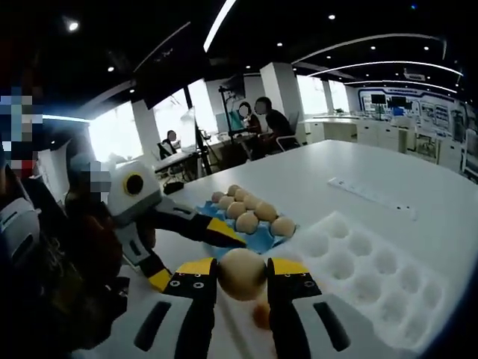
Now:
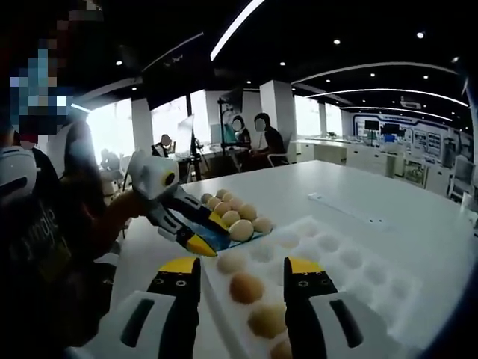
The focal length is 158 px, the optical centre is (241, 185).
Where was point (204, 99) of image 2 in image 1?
[205, 89]
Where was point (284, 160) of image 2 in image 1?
[295, 141]
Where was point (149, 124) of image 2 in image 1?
[153, 123]
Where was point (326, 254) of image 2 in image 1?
[358, 260]
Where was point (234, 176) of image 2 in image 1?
[244, 166]
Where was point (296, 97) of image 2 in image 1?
[298, 77]
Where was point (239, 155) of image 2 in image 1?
[248, 141]
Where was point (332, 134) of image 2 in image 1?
[339, 110]
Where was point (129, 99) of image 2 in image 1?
[129, 102]
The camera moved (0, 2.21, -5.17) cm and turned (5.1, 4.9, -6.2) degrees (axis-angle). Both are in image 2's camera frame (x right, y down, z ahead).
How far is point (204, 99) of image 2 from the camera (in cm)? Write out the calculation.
In image 1: (205, 89)
Lens distortion: too large to triangulate
Depth ≈ 425.3 cm
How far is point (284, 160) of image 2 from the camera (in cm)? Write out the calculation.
In image 1: (295, 141)
Lens distortion: small
Without the rotation = (295, 141) rotated by (-5.1, -4.9, 6.2) degrees = (283, 162)
Disparity in y = 162 - 160 = 2 px, too small to triangulate
Depth ≈ 231.0 cm
